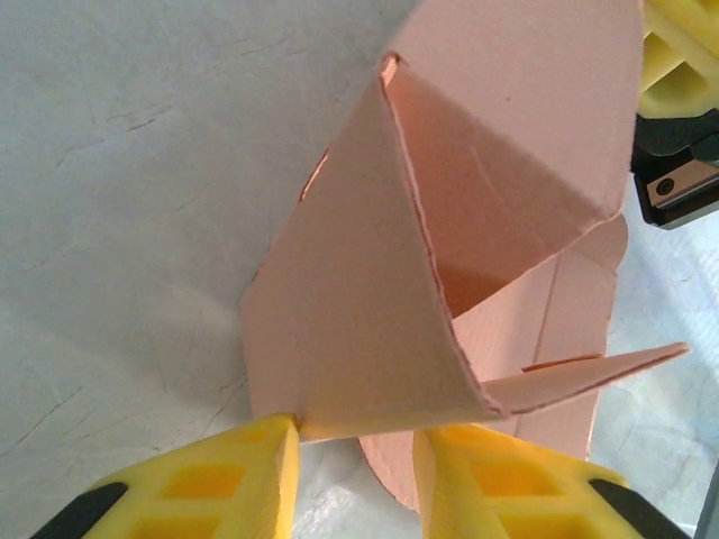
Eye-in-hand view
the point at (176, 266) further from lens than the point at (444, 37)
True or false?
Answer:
true
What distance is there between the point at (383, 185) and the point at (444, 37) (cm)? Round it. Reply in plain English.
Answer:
Taking depth into account, the point at (383, 185) and the point at (444, 37) are 2 centimeters apart.
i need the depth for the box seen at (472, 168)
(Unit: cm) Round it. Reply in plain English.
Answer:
The estimated depth of the box seen at (472, 168) from the camera is 6 centimeters.
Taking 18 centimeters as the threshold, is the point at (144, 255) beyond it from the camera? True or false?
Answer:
false
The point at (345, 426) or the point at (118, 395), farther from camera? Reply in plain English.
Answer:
Of the two, the point at (345, 426) and the point at (118, 395), the farther is the point at (118, 395).
